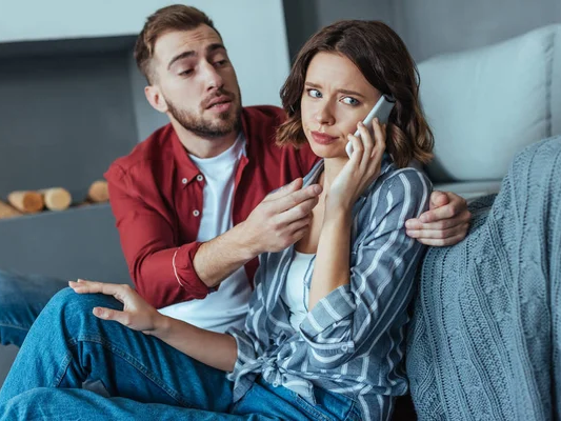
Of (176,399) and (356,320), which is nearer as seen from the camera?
(356,320)

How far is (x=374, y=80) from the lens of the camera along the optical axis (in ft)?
3.54

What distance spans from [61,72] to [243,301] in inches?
72.9

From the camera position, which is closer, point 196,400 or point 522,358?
point 522,358

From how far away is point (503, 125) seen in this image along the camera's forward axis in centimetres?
182

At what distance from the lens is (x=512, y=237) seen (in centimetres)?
87

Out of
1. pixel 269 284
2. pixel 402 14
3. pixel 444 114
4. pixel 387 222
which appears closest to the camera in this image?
pixel 387 222

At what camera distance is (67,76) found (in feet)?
9.60

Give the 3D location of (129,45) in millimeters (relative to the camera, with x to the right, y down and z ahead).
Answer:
(-655, -717, 2835)

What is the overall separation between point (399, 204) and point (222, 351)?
0.44 meters

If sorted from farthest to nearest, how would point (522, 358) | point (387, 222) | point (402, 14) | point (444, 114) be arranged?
1. point (402, 14)
2. point (444, 114)
3. point (387, 222)
4. point (522, 358)

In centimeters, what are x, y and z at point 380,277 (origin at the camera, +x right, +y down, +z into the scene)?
(15, 10, 98)

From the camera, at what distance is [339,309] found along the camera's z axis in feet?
3.15

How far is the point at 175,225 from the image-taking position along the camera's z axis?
1.58 metres

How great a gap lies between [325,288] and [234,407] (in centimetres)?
35

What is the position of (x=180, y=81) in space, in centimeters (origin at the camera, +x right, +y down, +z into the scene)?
(-25, -33, 165)

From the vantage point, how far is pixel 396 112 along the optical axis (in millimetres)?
1141

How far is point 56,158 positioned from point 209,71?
61.6 inches

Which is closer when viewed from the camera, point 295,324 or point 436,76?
point 295,324

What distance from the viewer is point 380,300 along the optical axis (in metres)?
0.98

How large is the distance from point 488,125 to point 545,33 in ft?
0.96

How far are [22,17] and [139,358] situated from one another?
71.4 inches

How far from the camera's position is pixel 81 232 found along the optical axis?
8.52 feet
